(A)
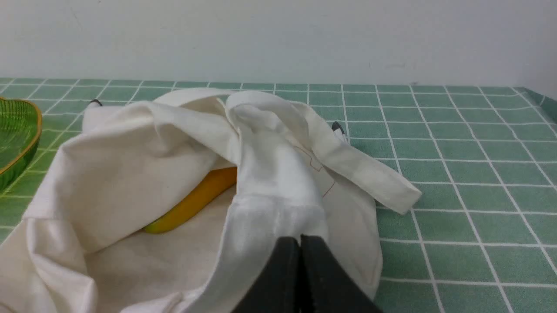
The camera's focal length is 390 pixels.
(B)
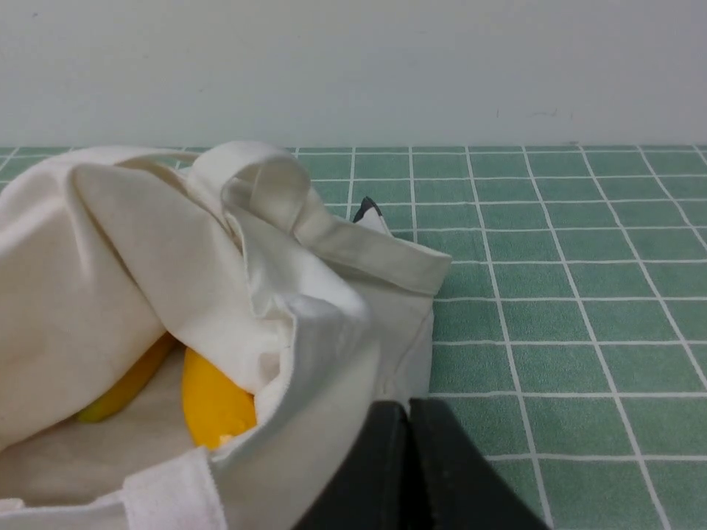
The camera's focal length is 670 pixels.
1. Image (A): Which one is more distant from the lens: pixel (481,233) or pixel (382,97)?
Pixel (382,97).
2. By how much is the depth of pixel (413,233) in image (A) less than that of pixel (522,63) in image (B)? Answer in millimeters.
189 mm.
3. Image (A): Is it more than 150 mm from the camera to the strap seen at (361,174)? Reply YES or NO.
YES.
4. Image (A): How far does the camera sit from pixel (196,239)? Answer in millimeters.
325 mm.
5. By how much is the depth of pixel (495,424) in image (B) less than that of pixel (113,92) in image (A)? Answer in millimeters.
254 mm.
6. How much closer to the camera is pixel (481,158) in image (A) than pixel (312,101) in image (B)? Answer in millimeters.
126 mm.
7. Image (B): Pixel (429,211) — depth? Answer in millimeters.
508 mm.
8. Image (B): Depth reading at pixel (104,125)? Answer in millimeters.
608 mm.
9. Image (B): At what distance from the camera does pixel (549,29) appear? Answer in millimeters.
525 mm.
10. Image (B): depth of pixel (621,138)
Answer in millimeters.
599 mm.
